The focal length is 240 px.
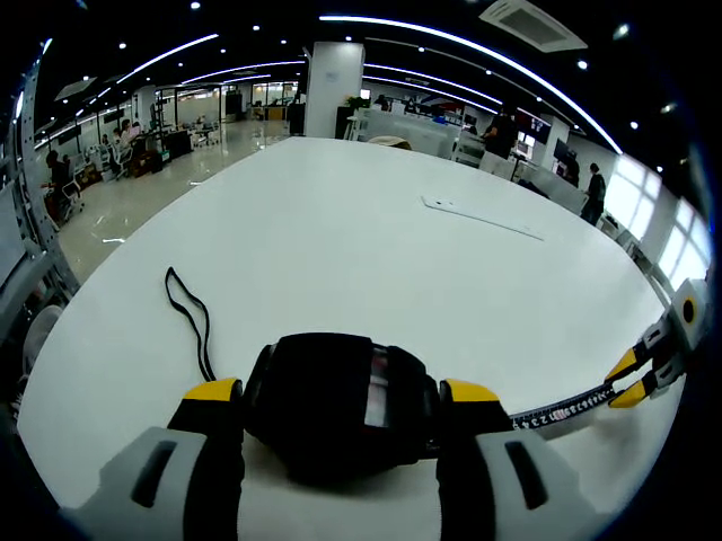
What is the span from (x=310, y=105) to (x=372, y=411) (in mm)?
5567

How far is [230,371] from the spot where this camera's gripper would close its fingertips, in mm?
90

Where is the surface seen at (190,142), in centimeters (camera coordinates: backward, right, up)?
(-344.4, -325.1, 270.0)

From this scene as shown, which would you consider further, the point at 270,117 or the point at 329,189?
the point at 270,117

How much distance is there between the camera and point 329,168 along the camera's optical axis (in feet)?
1.647

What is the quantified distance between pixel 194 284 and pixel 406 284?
0.208 metres

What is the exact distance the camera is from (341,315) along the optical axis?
0.192 m

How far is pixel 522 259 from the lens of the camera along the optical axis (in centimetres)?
31.0

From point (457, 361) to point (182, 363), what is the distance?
211mm

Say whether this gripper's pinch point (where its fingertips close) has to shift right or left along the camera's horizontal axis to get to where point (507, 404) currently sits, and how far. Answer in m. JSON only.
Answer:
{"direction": "right", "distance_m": 0.120}

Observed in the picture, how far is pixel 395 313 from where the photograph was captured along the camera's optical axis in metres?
0.200

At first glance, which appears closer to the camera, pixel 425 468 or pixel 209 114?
pixel 425 468

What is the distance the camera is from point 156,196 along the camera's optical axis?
2034 millimetres

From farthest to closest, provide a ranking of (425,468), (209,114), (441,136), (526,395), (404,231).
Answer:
(209,114), (441,136), (404,231), (526,395), (425,468)

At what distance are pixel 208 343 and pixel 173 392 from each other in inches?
1.95

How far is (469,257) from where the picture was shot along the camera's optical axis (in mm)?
286

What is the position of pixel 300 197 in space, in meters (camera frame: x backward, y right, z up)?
(-0.358, -0.079, 0.123)

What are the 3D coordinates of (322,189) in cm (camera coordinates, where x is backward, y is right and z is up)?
(-39.2, -5.0, 14.9)

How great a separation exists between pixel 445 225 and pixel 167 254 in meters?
0.388

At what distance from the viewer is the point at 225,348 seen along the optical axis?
0.499ft

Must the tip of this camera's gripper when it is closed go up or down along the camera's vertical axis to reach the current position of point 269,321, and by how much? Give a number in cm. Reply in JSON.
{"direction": "up", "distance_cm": 2.2}

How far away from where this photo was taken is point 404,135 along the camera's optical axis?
1.043m

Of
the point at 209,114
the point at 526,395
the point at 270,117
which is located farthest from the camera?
the point at 270,117

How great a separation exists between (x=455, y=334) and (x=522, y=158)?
3.799m

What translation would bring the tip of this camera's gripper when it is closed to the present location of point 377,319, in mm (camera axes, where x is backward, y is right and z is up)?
(-78, 18, 22)

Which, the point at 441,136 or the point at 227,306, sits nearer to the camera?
the point at 227,306

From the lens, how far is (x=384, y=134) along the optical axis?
1.064m
